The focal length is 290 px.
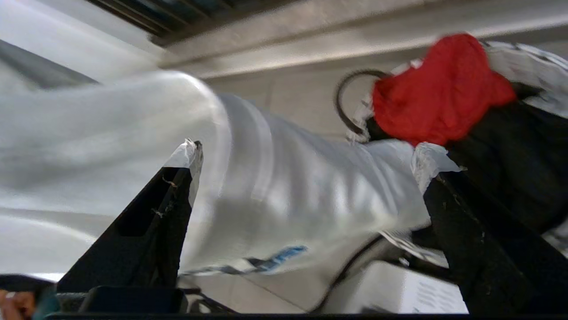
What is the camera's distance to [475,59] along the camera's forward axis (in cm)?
46.2

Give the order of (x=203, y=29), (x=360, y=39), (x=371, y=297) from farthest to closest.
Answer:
(x=203, y=29) → (x=360, y=39) → (x=371, y=297)

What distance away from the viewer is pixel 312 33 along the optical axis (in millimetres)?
815

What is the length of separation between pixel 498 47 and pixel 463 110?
109 mm

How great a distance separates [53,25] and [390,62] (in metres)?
1.370

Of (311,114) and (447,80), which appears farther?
(311,114)

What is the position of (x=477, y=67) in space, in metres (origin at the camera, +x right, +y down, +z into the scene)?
(0.310, -0.153, 0.463)

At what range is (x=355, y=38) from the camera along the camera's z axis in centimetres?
86.0

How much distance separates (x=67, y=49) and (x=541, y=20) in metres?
1.655

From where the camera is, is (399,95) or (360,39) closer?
(399,95)

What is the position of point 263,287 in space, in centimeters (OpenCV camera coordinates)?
(-8.7, 48.8, 112.4)

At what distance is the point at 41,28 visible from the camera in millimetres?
1185

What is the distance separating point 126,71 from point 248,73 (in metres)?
0.624

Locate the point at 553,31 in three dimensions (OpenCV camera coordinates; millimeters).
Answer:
(605, -297, 650)

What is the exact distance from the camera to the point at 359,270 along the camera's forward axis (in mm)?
641

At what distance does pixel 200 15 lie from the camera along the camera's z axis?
1096 millimetres

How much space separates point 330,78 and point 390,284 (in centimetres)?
73.7

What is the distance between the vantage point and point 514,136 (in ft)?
1.415

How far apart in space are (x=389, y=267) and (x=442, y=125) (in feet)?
1.010

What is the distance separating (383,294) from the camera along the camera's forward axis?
59.8 cm

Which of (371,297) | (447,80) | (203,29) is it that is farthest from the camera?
(203,29)

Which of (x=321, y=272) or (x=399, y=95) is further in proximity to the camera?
(x=321, y=272)

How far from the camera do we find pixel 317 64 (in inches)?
41.85
